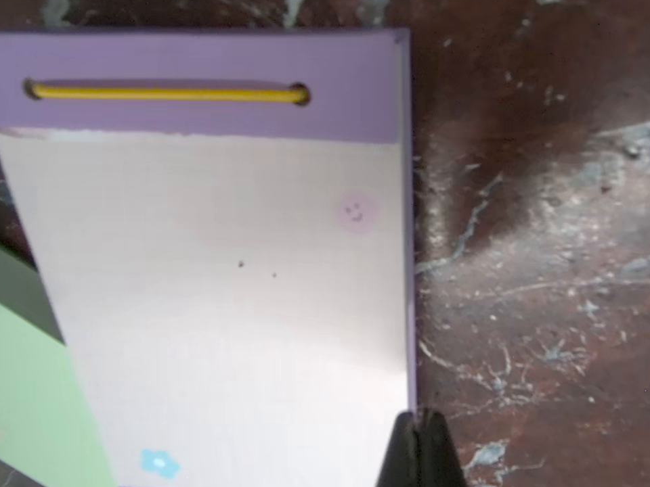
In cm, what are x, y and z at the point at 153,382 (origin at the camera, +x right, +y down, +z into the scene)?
(-4.3, 3.3, 13.9)

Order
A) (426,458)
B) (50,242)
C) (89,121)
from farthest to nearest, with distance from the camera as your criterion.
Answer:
(50,242), (89,121), (426,458)

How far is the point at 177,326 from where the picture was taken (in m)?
0.13

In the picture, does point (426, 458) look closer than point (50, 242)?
Yes

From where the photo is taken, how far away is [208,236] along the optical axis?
0.11 m

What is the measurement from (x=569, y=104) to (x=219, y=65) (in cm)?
7.0

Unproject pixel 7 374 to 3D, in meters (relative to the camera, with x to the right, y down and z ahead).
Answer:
(-0.103, 0.038, 0.185)

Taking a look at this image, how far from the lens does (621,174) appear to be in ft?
0.29

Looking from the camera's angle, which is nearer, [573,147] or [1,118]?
[573,147]

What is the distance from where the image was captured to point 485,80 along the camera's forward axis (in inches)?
3.45

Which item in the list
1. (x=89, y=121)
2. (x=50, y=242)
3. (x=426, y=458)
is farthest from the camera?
(x=50, y=242)

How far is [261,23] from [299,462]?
10.9cm

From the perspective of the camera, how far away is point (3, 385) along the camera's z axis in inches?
7.50

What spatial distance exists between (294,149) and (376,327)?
44mm

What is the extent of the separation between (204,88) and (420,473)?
7.5 cm

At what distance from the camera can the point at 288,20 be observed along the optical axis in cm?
9.6

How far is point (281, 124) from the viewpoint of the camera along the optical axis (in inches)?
3.52

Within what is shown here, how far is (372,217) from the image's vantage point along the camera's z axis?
0.10 metres

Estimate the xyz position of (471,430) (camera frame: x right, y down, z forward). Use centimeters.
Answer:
(4.8, 5.5, 14.9)

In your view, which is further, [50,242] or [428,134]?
[50,242]

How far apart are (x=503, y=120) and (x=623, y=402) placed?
0.283 feet

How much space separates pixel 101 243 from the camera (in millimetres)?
120

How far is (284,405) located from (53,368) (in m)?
0.09
